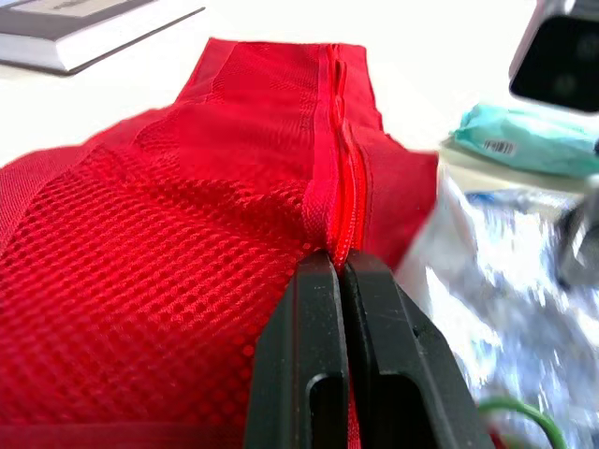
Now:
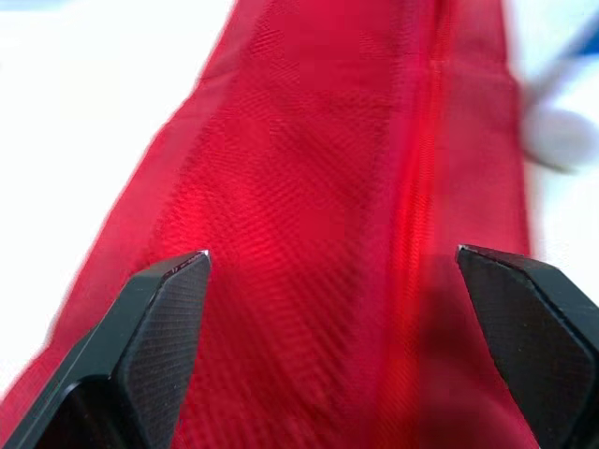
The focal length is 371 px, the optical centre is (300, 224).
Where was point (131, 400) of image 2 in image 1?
on the gripper
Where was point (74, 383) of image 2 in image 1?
on the gripper
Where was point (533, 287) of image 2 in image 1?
on the gripper
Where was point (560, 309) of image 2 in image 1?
on the gripper
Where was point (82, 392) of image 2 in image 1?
on the gripper
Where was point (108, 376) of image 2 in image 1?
on the gripper
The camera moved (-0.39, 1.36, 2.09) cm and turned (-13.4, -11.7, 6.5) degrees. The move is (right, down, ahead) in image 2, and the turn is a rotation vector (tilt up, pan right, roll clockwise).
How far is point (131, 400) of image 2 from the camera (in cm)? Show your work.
Same point in image 1: it moves with the camera, so can't triangulate
Depth by eye ≈ 5.8 cm
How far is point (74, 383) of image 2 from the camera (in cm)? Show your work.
Same point in image 1: it moves with the camera, so can't triangulate
Depth by eye ≈ 5.5 cm
